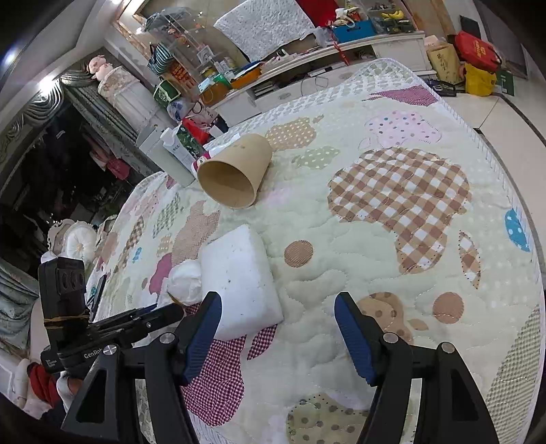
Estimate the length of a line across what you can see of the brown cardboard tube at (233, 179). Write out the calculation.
True size ≈ 9.9 cm
Opposite edges: (209, 196), (272, 152)
Size in pixels = √((272 - 209)² + (196 - 152)²) = 77 px
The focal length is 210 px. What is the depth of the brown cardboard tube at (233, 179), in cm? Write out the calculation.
Distance from the camera = focal length · true size / size in pixels = 210 · 9.9 / 77 = 27.0 cm
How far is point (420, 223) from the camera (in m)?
0.13
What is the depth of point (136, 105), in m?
1.66
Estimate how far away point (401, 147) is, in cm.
17.4
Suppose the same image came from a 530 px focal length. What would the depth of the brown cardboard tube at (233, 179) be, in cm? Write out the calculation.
Distance from the camera = focal length · true size / size in pixels = 530 · 9.9 / 77 = 68.1 cm
